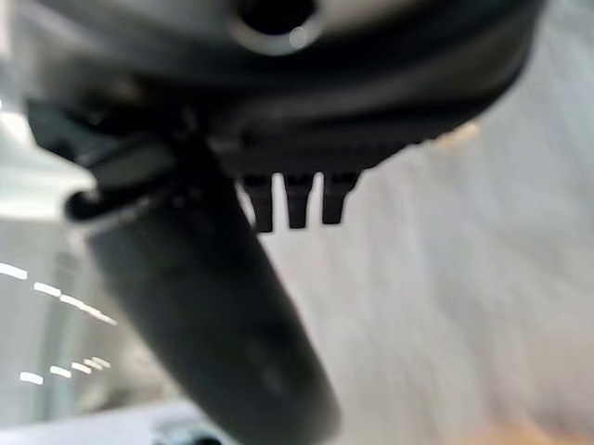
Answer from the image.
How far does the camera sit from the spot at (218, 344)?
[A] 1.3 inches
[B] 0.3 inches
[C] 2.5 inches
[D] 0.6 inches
C
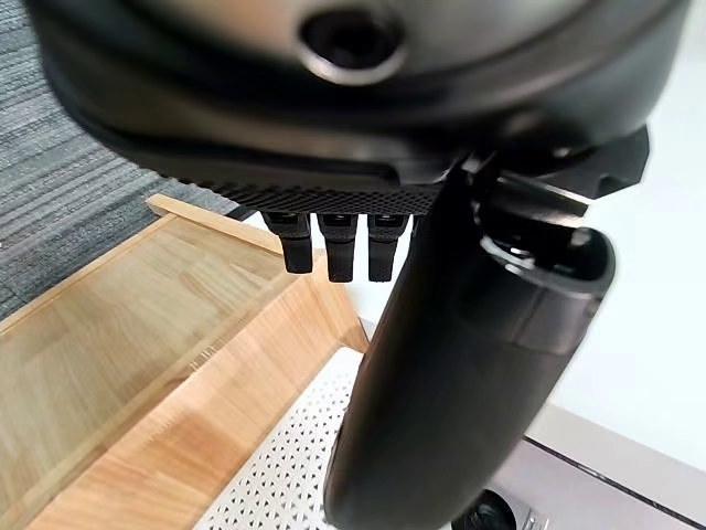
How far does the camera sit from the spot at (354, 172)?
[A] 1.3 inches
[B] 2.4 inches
B
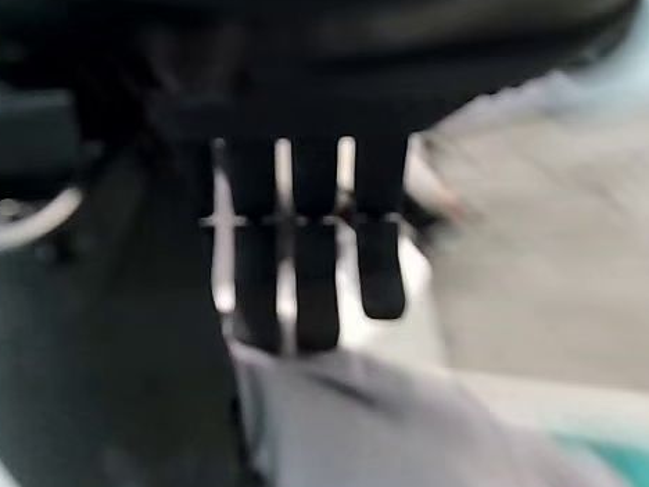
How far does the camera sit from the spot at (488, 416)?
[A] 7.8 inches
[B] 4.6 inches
B
